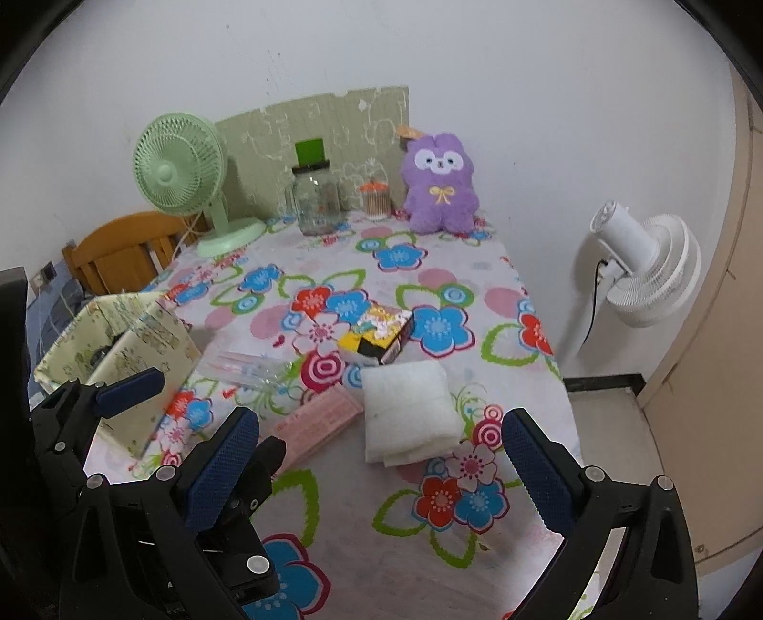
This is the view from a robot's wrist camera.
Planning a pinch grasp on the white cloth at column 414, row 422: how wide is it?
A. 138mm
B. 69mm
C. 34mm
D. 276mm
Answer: B. 69mm
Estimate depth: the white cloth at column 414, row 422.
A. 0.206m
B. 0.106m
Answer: A. 0.206m
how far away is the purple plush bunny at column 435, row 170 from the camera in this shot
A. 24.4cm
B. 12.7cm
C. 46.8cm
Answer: C. 46.8cm
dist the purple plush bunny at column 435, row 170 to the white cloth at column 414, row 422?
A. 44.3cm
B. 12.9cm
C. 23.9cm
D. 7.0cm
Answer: A. 44.3cm
